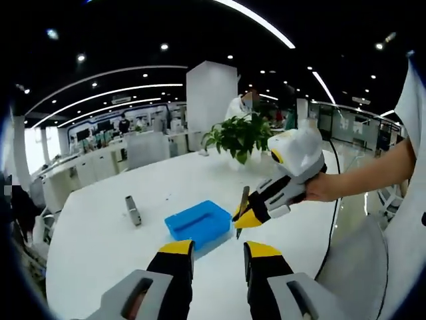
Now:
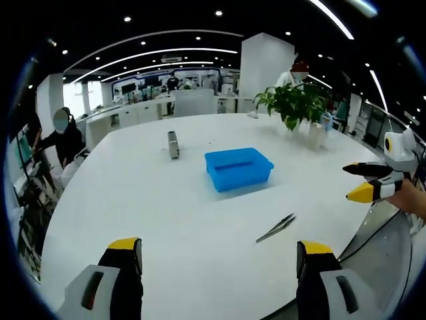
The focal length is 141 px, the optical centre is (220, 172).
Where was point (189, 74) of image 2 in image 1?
[138, 113]
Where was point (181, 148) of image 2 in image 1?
[142, 211]
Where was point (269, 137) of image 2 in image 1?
[223, 176]
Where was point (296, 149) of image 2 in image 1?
[252, 182]
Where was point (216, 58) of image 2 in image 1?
[163, 93]
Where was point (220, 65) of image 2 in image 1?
[167, 100]
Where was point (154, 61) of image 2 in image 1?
[105, 103]
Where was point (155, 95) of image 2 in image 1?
[108, 141]
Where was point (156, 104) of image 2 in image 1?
[110, 152]
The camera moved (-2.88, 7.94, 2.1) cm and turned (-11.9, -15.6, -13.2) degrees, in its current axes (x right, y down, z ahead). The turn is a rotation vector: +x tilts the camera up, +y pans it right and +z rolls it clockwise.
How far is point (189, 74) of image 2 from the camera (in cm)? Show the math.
In image 1: (138, 113)
Lens distortion: too large to triangulate
Estimated depth: about 422.6 cm
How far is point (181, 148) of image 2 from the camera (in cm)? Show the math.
In image 1: (142, 211)
Lens distortion: too large to triangulate
Estimated depth: about 55.3 cm
